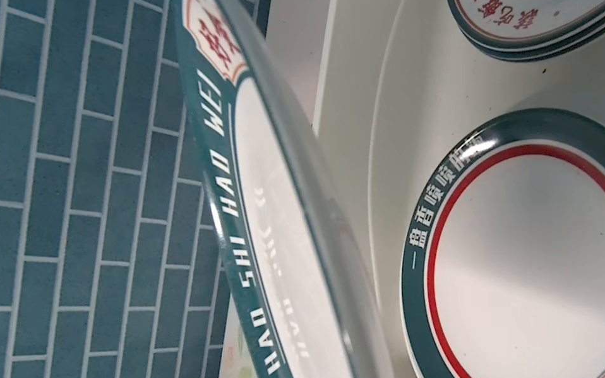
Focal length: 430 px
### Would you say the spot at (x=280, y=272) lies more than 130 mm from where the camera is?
Yes.

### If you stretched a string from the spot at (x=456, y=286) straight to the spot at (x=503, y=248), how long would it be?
42 mm.

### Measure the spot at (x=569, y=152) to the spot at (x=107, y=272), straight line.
650 mm.

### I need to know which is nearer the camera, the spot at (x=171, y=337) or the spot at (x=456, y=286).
The spot at (x=456, y=286).

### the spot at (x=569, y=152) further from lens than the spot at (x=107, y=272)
No.

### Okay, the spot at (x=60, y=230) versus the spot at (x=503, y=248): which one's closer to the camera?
The spot at (x=503, y=248).

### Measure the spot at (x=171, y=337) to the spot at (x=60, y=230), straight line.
214 mm.

